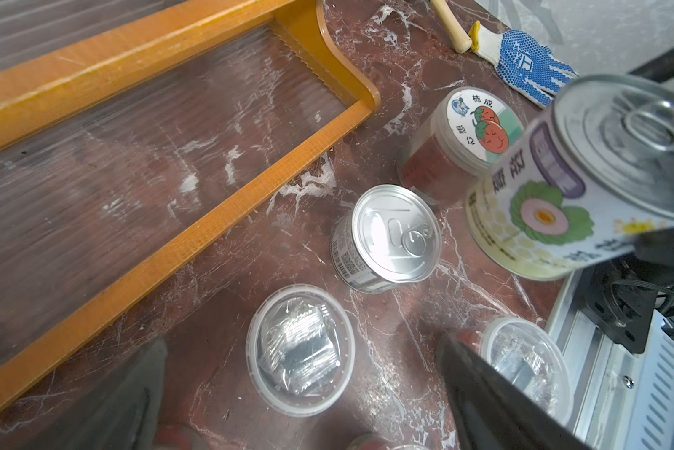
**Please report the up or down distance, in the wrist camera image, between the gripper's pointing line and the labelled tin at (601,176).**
44 millimetres up

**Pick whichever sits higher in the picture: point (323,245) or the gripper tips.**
point (323,245)

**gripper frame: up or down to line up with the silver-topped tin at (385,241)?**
down

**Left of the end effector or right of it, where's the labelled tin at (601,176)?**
right

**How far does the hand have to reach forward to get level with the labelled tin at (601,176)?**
40 millimetres

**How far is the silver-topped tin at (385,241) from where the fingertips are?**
142 millimetres

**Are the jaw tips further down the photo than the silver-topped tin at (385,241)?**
yes

